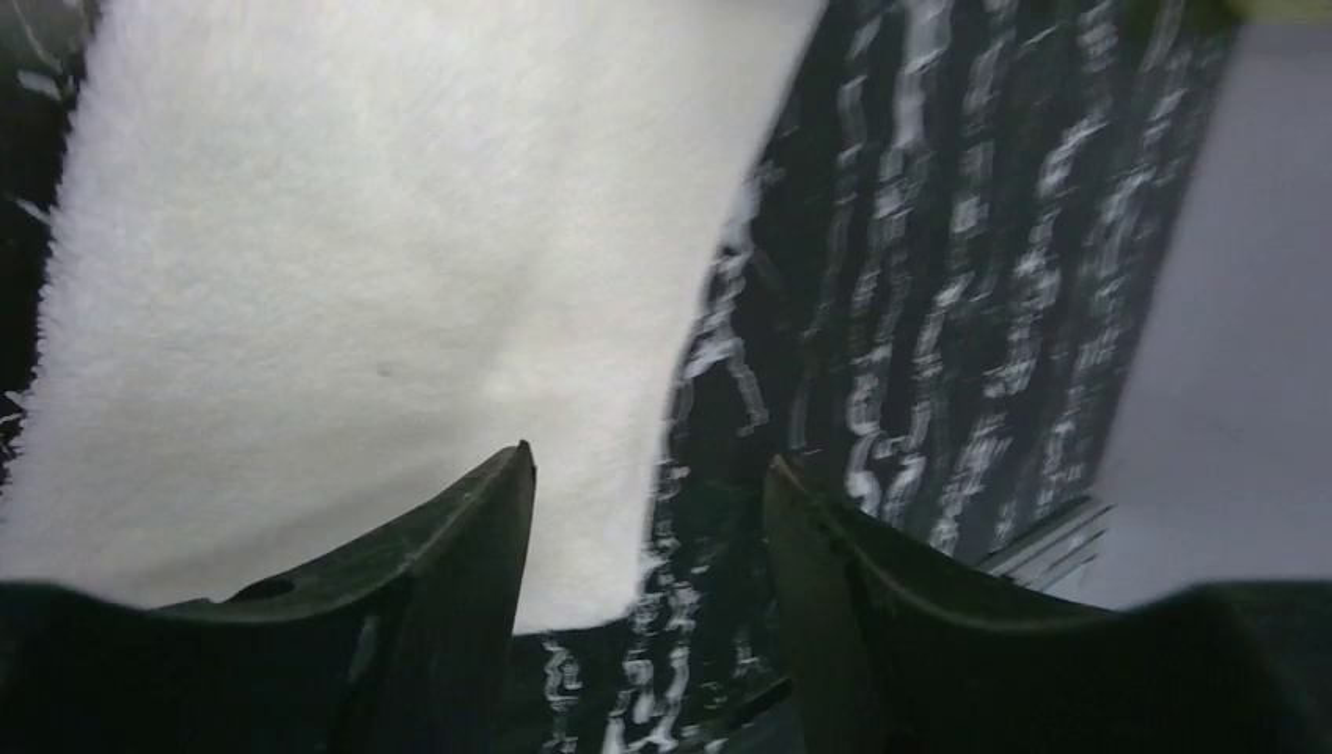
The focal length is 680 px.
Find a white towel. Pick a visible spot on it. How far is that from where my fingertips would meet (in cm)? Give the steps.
Where the fingertips would meet: pixel (644, 469), depth: about 14.9 cm
White towel: pixel (390, 212), depth: about 14.3 cm
Ahead = object depth - fingertip depth = 14.3 - 14.9 = -0.6 cm
Right of the fingertips: about -5.4 cm
Down from the fingertips: about -5.5 cm
Distance = sqrt(ahead^2 + right^2 + down^2) = sqrt((-0.6)^2 + (-5.4)^2 + (-5.5)^2) = 7.7 cm
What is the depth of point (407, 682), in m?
0.08
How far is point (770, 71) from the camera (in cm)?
20.9
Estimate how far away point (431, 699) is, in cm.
8.7
